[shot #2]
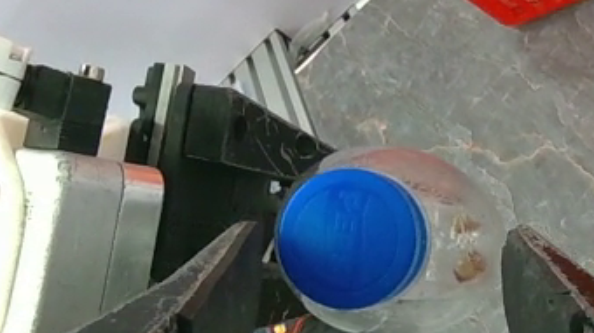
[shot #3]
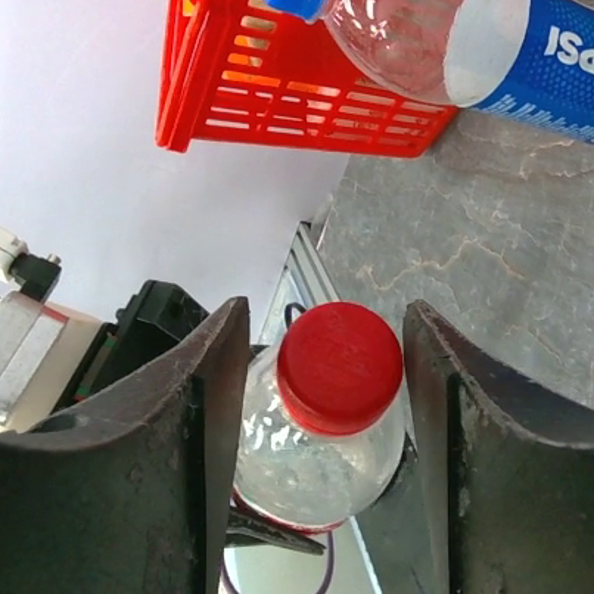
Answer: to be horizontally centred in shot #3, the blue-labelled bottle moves left.
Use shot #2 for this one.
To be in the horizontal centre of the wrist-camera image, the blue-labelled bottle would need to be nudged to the left.
